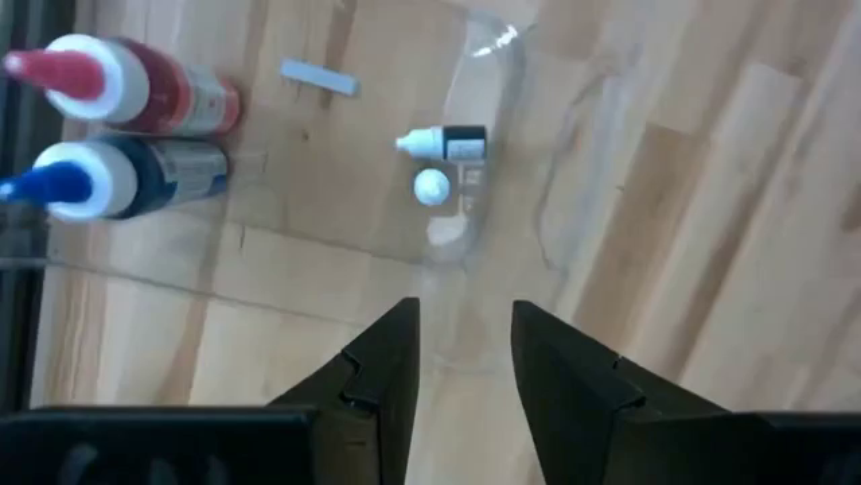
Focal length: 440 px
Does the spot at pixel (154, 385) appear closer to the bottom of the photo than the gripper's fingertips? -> Yes.
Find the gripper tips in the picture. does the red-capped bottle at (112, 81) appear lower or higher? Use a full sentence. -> The red-capped bottle at (112, 81) is higher in the picture.
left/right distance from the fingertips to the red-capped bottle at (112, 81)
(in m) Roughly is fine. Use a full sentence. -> Measured sideways from the fingers, the position of the red-capped bottle at (112, 81) is 0.12 meters to the left.
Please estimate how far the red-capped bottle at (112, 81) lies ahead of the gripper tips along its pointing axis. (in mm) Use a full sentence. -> Counting only the direction the gripper points, the red-capped bottle at (112, 81) is ahead of the jaw tips by 62 millimeters.
